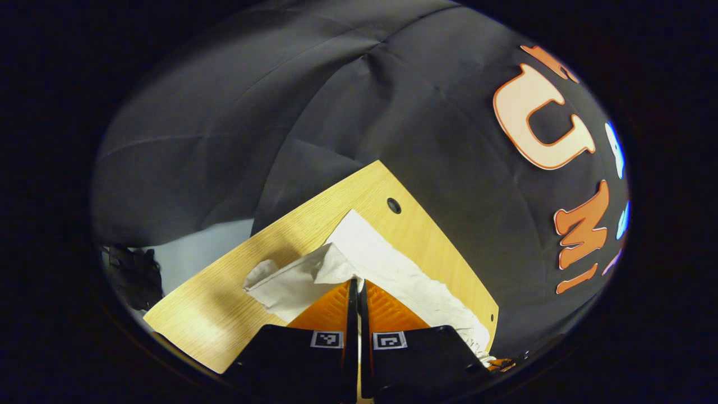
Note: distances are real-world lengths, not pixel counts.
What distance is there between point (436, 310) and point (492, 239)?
418mm

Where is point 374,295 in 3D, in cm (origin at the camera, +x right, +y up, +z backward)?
(1.2, -7.2, -11.3)

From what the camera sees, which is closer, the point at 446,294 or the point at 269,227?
the point at 269,227

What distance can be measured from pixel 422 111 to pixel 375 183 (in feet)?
1.04

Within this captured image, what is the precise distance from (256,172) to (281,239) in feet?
1.35

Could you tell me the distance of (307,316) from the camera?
0.272 ft

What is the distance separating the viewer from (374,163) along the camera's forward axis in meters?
0.63

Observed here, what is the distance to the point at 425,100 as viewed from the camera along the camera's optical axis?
1.491 ft

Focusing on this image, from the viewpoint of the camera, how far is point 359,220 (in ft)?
1.34

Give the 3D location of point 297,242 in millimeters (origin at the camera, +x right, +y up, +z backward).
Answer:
(-100, -69, -279)

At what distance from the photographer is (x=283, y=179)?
1.981ft

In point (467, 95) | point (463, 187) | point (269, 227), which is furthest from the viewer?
point (463, 187)

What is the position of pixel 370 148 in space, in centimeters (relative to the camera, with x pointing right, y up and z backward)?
(4.5, 23.7, -62.2)

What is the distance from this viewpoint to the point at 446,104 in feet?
1.40

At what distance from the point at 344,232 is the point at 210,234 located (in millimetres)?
726

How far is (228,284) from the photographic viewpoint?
168 millimetres

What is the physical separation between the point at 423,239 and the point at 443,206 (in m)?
0.18

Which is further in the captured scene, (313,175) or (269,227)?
(313,175)

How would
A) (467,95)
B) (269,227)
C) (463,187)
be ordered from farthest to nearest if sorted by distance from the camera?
(463,187), (467,95), (269,227)

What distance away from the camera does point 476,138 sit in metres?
0.44

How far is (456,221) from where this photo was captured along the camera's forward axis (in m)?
0.63

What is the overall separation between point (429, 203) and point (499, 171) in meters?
0.30
